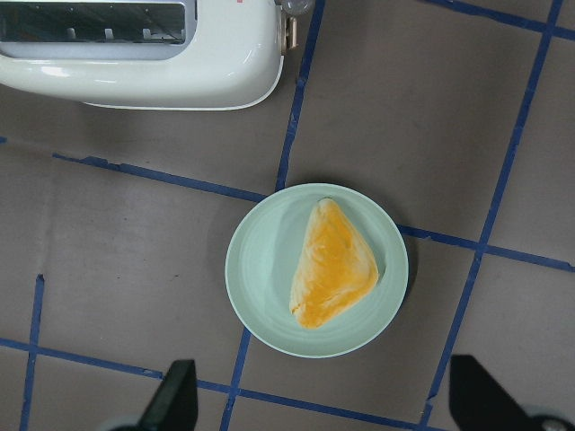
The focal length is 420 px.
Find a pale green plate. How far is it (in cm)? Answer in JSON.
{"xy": [264, 250], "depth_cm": 45.6}
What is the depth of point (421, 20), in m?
0.420
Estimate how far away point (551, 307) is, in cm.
47.7
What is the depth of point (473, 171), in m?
0.448
